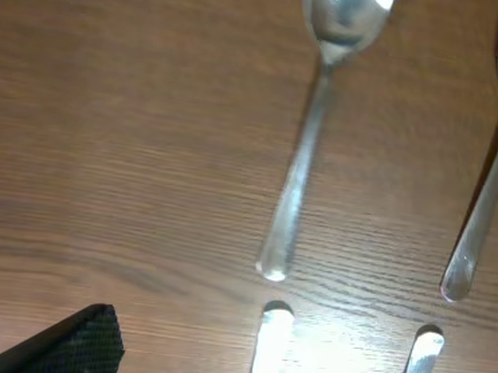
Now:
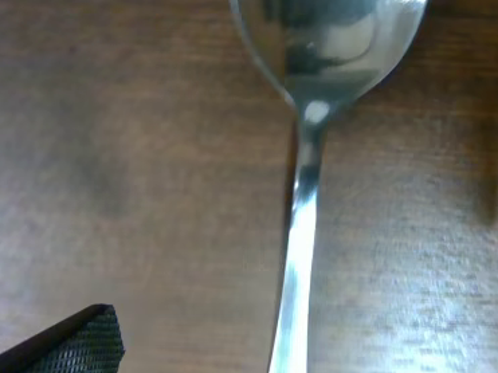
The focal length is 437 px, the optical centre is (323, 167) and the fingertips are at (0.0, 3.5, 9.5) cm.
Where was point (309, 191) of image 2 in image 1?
[324, 102]
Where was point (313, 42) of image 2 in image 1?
[342, 16]
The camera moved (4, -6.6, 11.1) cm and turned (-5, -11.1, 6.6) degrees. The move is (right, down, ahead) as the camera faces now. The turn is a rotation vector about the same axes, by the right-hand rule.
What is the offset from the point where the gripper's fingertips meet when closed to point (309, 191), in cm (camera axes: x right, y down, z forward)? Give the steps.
Match in image 1: (324, 102)
Lens distortion: small
With the camera's turn undone = (324, 102) rotated by (5, 11.1, -6.6) degrees = (400, 56)
Parallax in y = 56 - 191 = -135 px
Pixels from centre = 56 - 167 = -111 px
Depth = (focal length * move down - pixels from centre * move ahead) / parallax = (437 * (-6.6) - (-111) * 11.1) / (-135) = (-2884.2 - (-1232.1)) / (-135) = -1652.1 / (-135) = 12.2 cm
Right of the camera = (x - centre x) * depth / focal length = (309 - 323) * 12.2 / 437 = -0.4 cm
Down from the camera = (y - centre y) * depth / focal length = (191 - 167) * 12.2 / 437 = 0.7 cm
Offset = (right, down, depth) - fingertips = (-0.4, 0.7, 12.2) - (0.0, 3.5, 9.5) = (-0.4, -2.8, 2.7) cm
Would the fingertips close on that exact spot? no
